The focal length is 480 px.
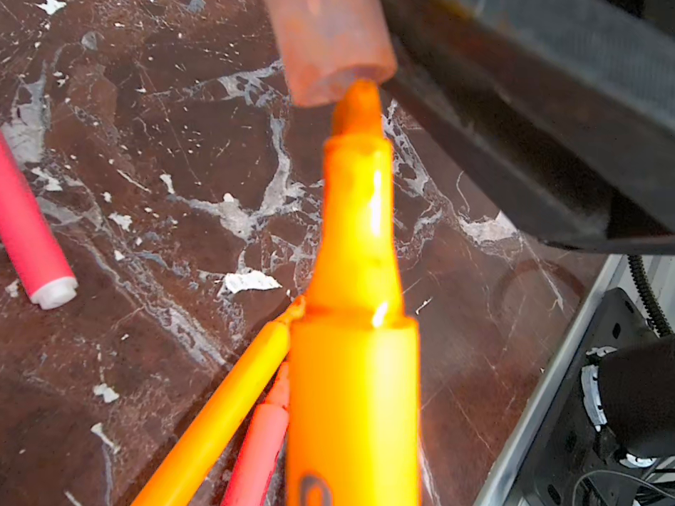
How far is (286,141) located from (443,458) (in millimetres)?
182

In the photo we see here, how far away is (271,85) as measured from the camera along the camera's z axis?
0.287 m

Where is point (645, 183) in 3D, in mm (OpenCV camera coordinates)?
(42, -9, 64)

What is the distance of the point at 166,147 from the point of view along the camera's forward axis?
236 millimetres

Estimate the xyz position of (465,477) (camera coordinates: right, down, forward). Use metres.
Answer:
(0.067, 0.108, 0.252)

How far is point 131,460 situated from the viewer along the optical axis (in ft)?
0.597

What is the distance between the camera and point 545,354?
32.1 centimetres

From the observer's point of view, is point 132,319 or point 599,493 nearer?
point 132,319

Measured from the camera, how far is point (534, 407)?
294 millimetres

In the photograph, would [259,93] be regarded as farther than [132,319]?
Yes

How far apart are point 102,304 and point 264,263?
73mm

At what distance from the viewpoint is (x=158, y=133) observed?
0.778 feet

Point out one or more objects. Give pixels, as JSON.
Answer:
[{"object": "pen", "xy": [355, 247]}]

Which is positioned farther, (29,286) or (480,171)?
(29,286)

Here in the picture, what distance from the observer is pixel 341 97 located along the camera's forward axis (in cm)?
6.7

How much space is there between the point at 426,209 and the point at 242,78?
0.138m

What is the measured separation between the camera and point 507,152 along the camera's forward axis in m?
0.083
